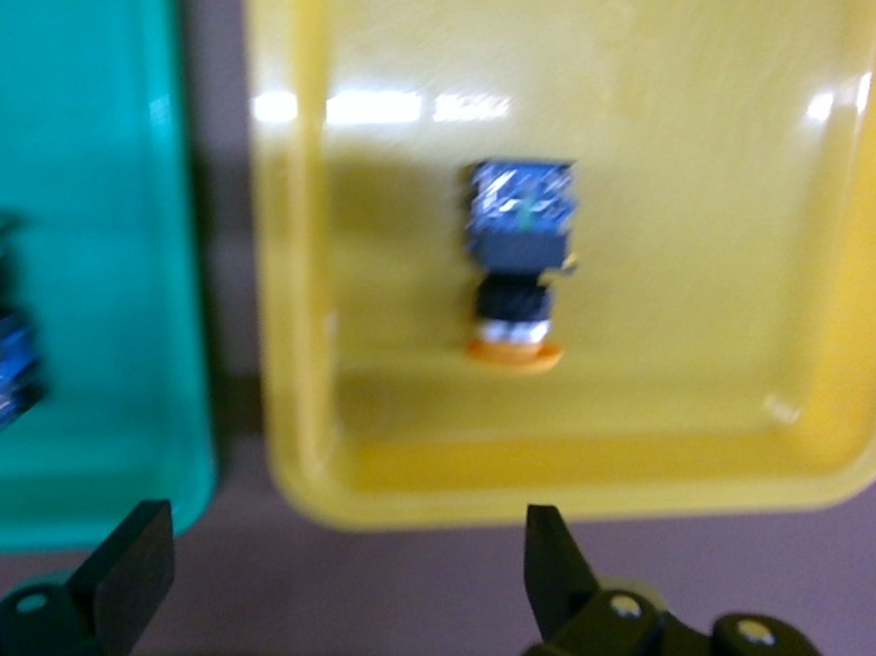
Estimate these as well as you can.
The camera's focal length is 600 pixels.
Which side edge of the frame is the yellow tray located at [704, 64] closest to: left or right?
right
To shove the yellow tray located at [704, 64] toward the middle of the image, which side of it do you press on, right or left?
right
